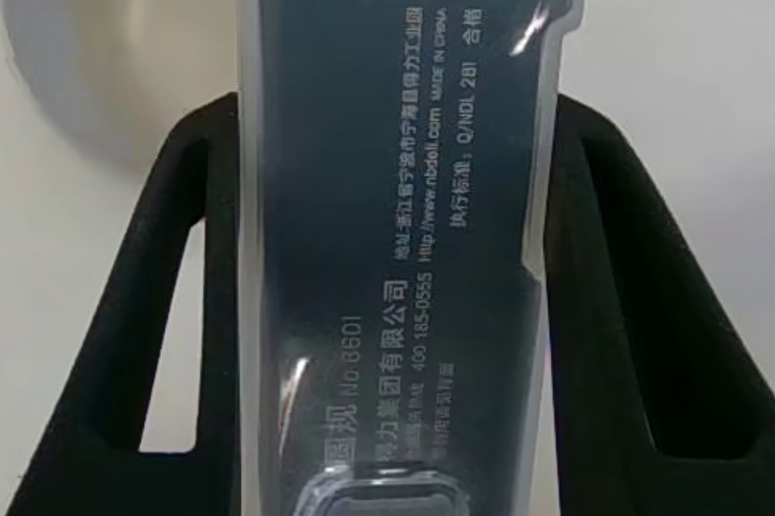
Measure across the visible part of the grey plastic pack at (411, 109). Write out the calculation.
Actual size ≈ 3.6 cm
Opposite edges: (238, 107), (557, 111)
Size in the image = √((557 - 238)² + (111 - 107)²) = 319 px
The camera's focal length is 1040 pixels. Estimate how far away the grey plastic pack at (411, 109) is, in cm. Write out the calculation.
Distance = focal length × actual size / size in the image = 1040 × 3.6 / 319 = 11.7 cm
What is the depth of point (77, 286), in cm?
34.8
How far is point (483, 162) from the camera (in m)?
0.12
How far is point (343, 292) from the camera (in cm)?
12.4
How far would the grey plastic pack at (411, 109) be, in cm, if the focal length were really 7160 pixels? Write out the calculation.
Distance = focal length × actual size / size in the image = 7160 × 3.6 / 319 = 80.8 cm
